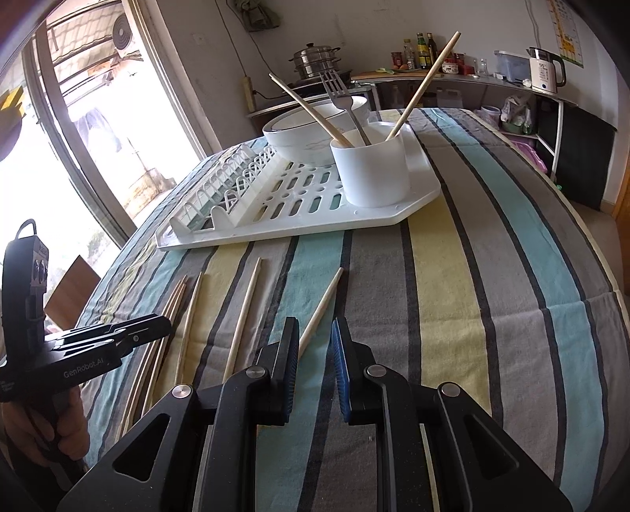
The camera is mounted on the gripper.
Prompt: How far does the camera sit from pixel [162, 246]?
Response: 28.3 centimetres.

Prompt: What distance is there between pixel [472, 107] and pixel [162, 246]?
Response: 167.2 centimetres.

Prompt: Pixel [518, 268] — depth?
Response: 13.8 centimetres.

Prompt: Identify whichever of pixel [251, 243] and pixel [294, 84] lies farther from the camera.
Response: Pixel [294, 84].

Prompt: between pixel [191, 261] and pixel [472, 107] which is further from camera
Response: Pixel [472, 107].

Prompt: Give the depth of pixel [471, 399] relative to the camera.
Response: 5.7 centimetres.

